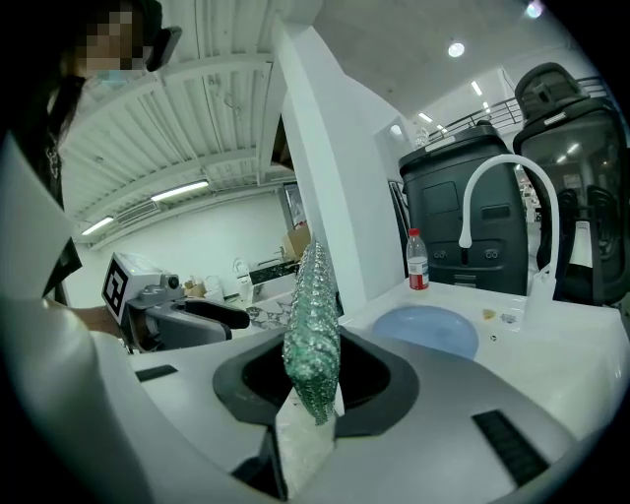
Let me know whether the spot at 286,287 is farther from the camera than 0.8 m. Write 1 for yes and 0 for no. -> 1
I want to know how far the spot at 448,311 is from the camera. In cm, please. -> 30.7 cm
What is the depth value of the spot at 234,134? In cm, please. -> 178.5 cm
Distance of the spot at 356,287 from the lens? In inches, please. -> 22.4 in
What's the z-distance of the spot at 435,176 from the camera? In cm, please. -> 51.0 cm
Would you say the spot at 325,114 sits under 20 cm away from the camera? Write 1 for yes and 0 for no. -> 0
